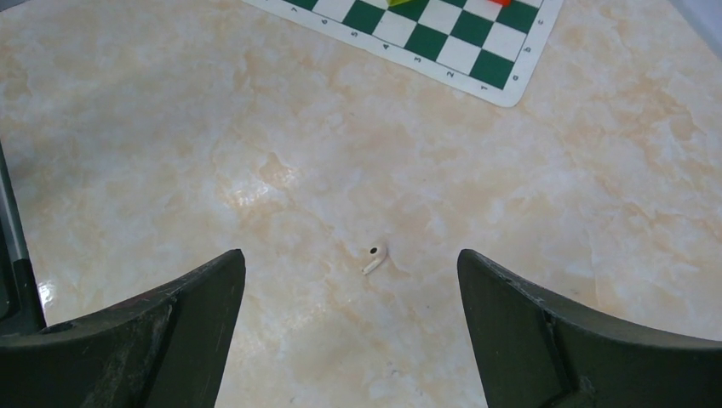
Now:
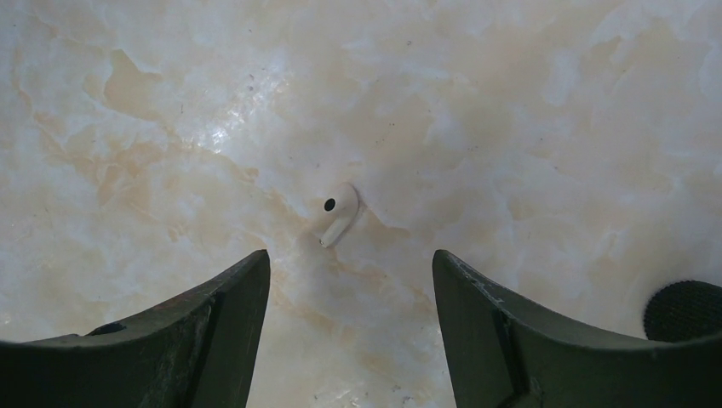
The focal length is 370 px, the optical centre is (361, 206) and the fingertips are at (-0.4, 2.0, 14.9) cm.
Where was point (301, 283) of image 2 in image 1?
[346, 293]
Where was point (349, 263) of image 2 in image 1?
[375, 286]
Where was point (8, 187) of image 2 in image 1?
[188, 209]
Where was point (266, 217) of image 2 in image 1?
[334, 253]
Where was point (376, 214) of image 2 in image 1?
[394, 262]
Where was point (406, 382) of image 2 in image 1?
[395, 361]
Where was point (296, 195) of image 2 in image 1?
[353, 244]
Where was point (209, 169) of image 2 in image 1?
[307, 222]
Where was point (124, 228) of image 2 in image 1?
[250, 244]
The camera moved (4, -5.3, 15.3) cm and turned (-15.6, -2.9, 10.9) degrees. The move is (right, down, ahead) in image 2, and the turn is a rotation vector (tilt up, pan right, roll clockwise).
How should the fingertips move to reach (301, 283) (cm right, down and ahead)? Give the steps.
In image 1: (346, 293)
Lens distortion: small
Corrected for the turn = (346, 293) rotated by (15.6, 2.9, -10.9) degrees = (372, 191)
Disparity in y = 191 − 283 = -92 px
Pixels from centre = 191 − 206 = -15 px
Depth = (focal length × move down − pixels from centre × move ahead) ÷ disparity = (370 × (-5.3) − (-15) × 15.3) ÷ (-92) = (-1961 − (-229.5)) ÷ (-92) = -1731.5 ÷ (-92) = 18.8 cm
Right of the camera = (x − centre x) × depth ÷ focal length = (301 − 361) × 18.8 ÷ 370 = -3.0 cm
Down from the camera = (y − centre y) × depth ÷ focal length = (283 − 206) × 18.8 ÷ 370 = 3.9 cm
From the fingertips = (right, down, depth) − fingertips = (-3.0, 3.9, 18.8) − (-0.4, 2.0, 14.9) = (-2.6, 1.9, 3.9) cm
Is that point where the fingertips would close? no
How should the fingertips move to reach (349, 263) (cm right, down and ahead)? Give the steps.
In image 1: (375, 286)
Lens distortion: small
Corrected for the turn = (375, 286) rotated by (15.6, 2.9, -10.9) degrees = (399, 179)
Disparity in y = 179 − 263 = -84 px
Pixels from centre = 179 − 206 = -27 px
Depth = (focal length × move down − pixels from centre × move ahead) ÷ disparity = (370 × (-5.3) − (-27) × 15.3) ÷ (-84) = (-1961 − (-413.1)) ÷ (-84) = -1547.9 ÷ (-84) = 18.4 cm
Right of the camera = (x − centre x) × depth ÷ focal length = (349 − 361) × 18.4 ÷ 370 = -0.6 cm
Down from the camera = (y − centre y) × depth ÷ focal length = (263 − 206) × 18.4 ÷ 370 = 2.8 cm
From the fingertips = (right, down, depth) − fingertips = (-0.6, 2.8, 18.4) − (-0.4, 2.0, 14.9) = (-0.2, 0.8, 3.5) cm
Is that point where the fingertips would close? no
